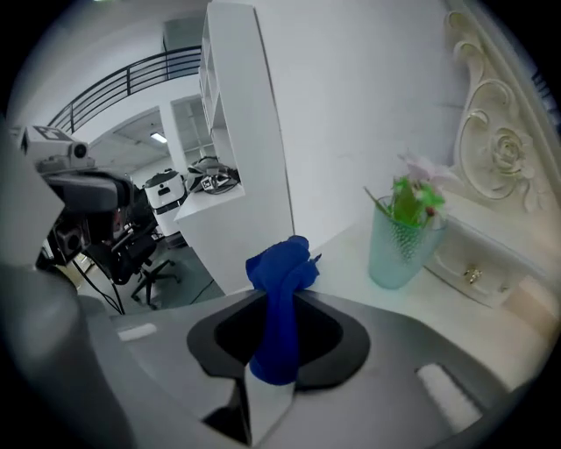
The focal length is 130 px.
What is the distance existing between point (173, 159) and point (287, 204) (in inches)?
95.41

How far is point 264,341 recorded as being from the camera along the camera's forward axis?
0.087 meters

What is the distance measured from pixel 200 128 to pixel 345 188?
12.343ft

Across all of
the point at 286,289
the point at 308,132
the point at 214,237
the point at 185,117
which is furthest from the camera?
the point at 185,117

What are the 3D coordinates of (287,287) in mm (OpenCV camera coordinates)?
(6, 49, 98)

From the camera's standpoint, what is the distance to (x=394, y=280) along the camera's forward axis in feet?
0.397

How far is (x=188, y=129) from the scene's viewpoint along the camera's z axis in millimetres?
2401

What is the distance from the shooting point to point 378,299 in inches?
4.91

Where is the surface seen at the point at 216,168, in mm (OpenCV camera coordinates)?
(-421, -369, 799)

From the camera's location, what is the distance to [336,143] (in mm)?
360

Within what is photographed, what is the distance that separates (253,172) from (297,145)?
24.2cm

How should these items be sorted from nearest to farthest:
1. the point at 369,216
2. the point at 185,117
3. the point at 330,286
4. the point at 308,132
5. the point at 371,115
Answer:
1. the point at 330,286
2. the point at 371,115
3. the point at 369,216
4. the point at 308,132
5. the point at 185,117

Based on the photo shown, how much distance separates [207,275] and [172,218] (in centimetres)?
104.4

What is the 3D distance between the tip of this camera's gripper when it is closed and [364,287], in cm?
12.5

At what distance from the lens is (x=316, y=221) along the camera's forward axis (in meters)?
0.622

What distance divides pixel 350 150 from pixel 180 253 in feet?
6.988

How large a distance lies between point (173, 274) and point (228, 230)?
43.93 inches

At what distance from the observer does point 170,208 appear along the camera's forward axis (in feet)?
4.968

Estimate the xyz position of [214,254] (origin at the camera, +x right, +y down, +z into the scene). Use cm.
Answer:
(-36.6, 17.1, 68.3)

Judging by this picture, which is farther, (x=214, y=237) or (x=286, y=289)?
(x=214, y=237)

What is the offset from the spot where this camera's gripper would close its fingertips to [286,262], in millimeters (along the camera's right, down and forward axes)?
(12, -20, 4)

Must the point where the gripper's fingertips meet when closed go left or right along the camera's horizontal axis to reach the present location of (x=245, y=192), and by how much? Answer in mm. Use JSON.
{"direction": "left", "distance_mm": 163}

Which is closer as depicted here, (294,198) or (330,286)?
(330,286)

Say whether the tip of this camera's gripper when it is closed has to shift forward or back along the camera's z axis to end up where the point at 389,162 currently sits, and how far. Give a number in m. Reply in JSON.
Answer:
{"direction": "forward", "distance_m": 0.143}

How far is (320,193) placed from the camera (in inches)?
20.55

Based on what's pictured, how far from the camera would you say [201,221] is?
58.6 cm

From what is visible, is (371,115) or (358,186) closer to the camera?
(371,115)
